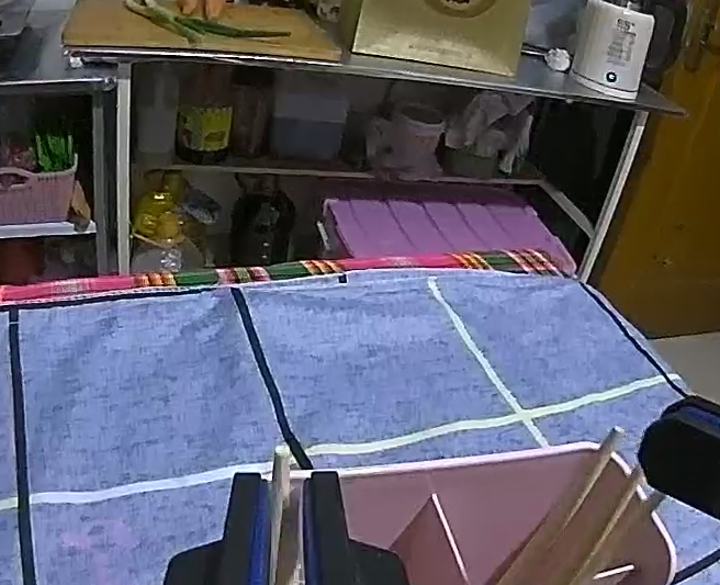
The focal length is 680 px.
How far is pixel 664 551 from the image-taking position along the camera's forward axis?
21.4 centimetres

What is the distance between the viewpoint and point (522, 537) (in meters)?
0.261

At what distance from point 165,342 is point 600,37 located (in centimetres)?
108.1

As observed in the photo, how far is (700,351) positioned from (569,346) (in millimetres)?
1594

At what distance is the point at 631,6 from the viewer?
113.5cm

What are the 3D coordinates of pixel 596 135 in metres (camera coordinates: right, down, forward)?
(0.550, -0.362, 1.465)

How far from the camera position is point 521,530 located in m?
0.258

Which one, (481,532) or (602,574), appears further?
(481,532)

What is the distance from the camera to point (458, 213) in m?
1.530

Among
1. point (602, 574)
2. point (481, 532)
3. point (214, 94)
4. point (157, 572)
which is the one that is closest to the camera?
point (602, 574)

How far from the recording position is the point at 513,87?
1129 millimetres

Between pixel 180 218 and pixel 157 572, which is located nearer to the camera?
pixel 157 572

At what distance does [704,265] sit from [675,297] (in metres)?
0.126

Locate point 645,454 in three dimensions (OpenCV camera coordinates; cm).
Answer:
(6.8, 3.7, 14.5)

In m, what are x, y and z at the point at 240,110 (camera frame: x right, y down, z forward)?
(-0.245, -0.385, 1.371)

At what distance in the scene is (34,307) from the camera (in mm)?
430

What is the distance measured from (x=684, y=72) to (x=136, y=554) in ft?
4.715

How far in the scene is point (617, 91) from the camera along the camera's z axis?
1.213 meters

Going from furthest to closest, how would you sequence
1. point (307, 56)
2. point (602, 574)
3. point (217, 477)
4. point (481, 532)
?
point (307, 56)
point (217, 477)
point (481, 532)
point (602, 574)

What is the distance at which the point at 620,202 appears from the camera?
1.495 metres

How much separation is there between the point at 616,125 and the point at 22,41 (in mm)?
1193

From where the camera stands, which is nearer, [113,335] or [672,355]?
[113,335]

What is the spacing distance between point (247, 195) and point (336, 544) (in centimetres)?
149.4
